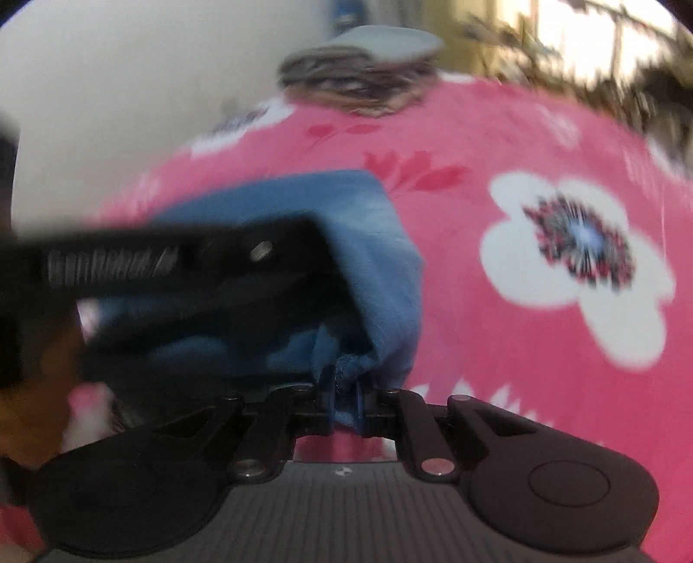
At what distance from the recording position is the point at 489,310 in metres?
0.213

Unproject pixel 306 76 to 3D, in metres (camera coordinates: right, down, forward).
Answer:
(-0.067, -0.402, 0.485)

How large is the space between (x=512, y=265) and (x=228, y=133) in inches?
19.26

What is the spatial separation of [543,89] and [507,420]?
3.223 m

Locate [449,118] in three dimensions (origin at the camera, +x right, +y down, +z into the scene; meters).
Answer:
(0.166, -0.282, 0.433)

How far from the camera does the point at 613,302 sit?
200 millimetres

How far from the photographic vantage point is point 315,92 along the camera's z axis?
1.624 feet

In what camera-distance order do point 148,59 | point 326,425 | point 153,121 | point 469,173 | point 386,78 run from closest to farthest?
point 326,425 → point 469,173 → point 386,78 → point 148,59 → point 153,121

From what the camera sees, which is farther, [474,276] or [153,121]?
[153,121]

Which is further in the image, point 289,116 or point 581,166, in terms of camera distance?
point 289,116

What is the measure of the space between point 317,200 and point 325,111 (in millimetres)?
338

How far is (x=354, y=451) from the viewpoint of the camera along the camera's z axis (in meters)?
0.167

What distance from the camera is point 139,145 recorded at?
95.2 centimetres

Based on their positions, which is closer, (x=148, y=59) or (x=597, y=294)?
(x=597, y=294)

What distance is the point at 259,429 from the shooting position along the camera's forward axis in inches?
2.67

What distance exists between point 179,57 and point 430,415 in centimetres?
139.5

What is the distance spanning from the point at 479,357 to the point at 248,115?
582mm

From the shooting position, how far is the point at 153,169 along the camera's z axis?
45.5 centimetres

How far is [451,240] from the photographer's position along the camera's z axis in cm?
26.1

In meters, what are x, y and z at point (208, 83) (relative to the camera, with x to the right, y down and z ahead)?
(-0.551, -0.879, 1.025)

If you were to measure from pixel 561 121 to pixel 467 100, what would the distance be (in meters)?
0.185

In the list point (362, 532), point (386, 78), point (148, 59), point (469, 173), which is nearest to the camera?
point (362, 532)

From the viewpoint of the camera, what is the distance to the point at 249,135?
1.490 ft
